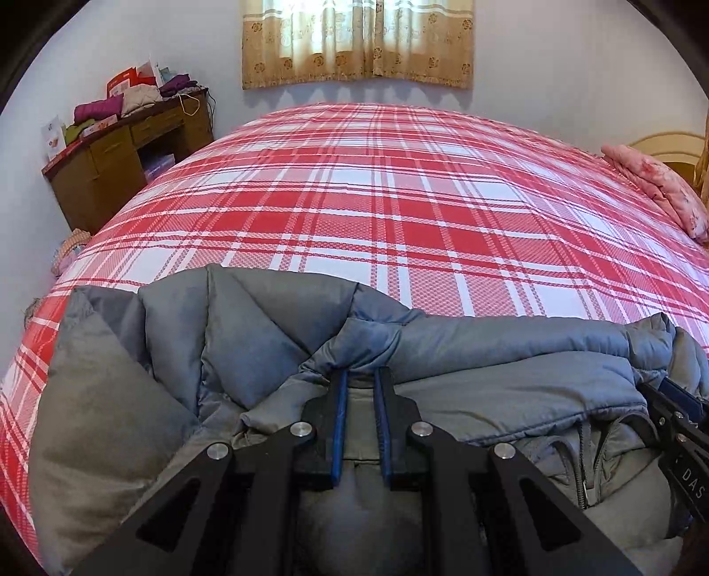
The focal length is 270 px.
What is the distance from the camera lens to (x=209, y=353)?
0.335 feet

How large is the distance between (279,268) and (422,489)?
0.14 metres

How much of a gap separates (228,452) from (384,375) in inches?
2.53

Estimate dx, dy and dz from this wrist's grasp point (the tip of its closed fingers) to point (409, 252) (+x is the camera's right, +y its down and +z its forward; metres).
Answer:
(0.034, -0.069, 0.044)

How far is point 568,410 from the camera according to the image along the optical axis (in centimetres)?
8.5

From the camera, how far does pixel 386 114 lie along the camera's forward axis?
0.59 metres

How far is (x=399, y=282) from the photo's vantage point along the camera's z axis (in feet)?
0.51

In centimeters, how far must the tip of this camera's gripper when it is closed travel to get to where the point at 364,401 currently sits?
3.2

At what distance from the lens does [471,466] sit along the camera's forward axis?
2.37 inches

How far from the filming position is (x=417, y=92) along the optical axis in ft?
4.32

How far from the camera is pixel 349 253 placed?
0.569 ft

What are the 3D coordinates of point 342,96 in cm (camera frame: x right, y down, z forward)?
(-9.5, -134.2, 138.3)

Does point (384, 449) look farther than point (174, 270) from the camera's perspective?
No

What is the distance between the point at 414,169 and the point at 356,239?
0.16 meters

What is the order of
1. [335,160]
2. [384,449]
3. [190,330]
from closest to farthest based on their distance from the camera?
[384,449], [190,330], [335,160]

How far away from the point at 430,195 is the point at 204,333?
0.22 m

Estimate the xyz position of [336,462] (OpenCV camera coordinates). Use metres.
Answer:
(-0.006, 0.043, 0.065)

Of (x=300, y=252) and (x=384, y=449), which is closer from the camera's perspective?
(x=384, y=449)

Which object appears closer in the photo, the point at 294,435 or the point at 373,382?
the point at 294,435

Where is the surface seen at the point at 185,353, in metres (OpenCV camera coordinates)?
(-0.074, 0.021, 0.099)

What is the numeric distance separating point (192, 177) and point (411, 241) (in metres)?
0.32

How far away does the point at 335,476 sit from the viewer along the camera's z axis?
0.06 m

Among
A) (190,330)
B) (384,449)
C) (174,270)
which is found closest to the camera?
(384,449)

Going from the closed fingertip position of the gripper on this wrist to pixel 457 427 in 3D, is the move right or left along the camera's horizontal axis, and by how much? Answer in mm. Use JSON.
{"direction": "right", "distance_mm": 37}

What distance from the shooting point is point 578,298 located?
148mm

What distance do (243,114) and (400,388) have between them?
2.10m

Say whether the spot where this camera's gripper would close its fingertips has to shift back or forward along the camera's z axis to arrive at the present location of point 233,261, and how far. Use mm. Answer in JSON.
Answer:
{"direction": "forward", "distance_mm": 38}
